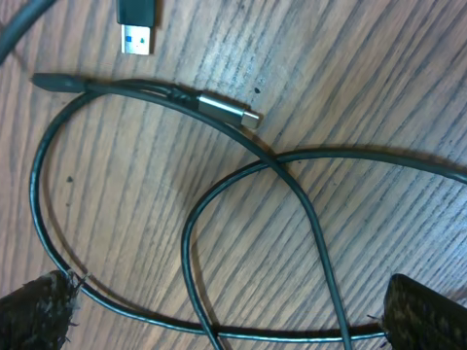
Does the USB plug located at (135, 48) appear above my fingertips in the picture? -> Yes
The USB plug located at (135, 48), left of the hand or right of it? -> Left
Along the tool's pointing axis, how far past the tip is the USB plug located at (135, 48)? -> ~0.085 m
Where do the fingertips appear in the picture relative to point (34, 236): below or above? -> Below
